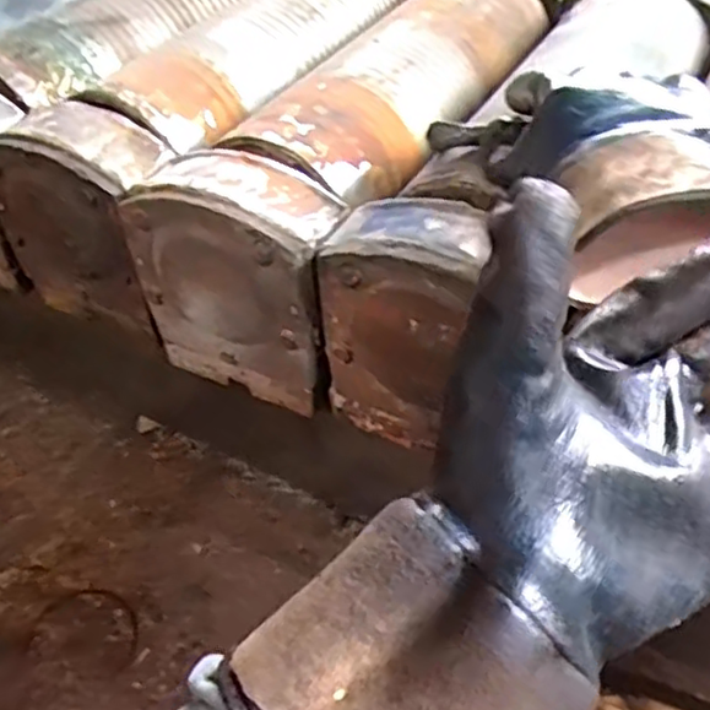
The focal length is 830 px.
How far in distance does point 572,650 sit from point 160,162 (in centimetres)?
50.5

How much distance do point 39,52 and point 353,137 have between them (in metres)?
0.341

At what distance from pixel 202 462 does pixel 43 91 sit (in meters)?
0.459

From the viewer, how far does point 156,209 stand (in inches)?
23.03

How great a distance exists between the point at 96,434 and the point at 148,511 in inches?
5.35

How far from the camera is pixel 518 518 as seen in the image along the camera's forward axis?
271 mm

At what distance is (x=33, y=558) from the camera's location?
0.912 metres

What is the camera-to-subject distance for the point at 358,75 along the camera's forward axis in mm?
697

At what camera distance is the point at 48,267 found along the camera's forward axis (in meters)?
0.714

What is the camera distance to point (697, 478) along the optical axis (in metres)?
0.299

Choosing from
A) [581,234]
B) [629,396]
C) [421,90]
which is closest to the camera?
[629,396]

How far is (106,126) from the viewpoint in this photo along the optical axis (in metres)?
0.659

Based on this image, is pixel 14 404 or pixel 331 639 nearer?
pixel 331 639

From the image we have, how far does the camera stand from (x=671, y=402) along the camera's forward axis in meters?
0.306

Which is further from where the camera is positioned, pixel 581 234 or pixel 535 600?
pixel 581 234

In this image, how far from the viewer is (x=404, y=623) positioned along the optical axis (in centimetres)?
26.7

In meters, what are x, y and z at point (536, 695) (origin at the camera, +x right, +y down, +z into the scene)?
(0.057, 0.106, 0.264)

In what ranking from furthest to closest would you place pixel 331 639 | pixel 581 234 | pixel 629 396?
pixel 581 234 > pixel 629 396 > pixel 331 639

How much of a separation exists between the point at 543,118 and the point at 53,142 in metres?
0.368

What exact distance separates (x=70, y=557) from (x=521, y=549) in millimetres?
759

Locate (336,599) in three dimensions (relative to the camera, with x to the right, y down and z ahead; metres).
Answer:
(-0.006, 0.077, 0.265)

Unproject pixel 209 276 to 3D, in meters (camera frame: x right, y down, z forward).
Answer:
(-0.104, -0.056, 0.594)

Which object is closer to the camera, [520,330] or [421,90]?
[520,330]
